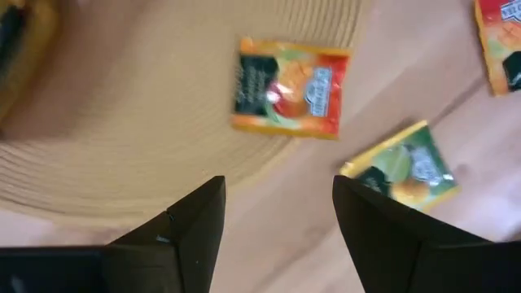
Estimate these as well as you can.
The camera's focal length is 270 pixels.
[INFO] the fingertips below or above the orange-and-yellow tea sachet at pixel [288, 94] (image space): below
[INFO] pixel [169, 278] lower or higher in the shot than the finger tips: lower
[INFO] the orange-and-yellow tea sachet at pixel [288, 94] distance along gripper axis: 4 inches
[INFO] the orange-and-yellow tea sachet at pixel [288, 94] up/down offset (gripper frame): 1 inch up
